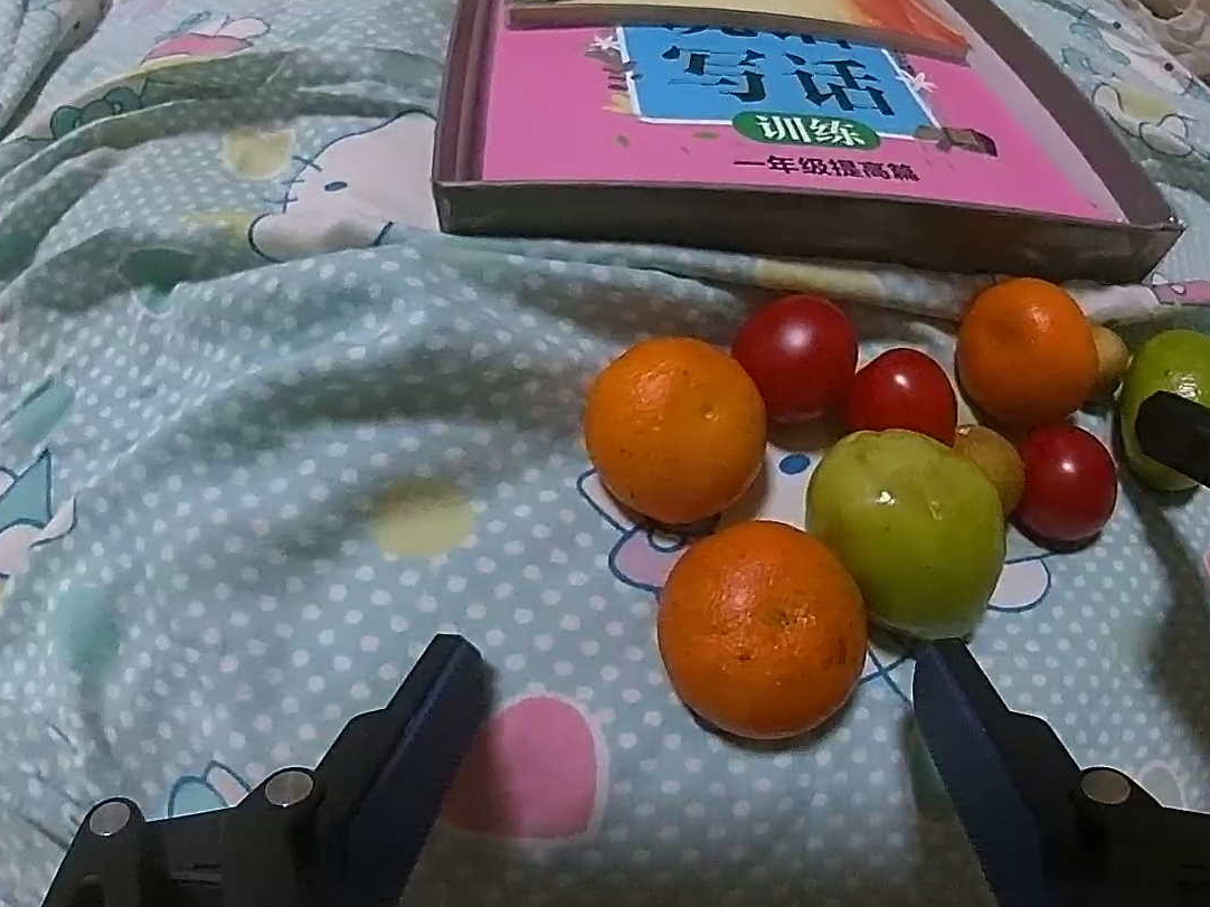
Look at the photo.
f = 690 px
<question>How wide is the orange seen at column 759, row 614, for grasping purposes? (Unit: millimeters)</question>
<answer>About 38 millimetres.</answer>
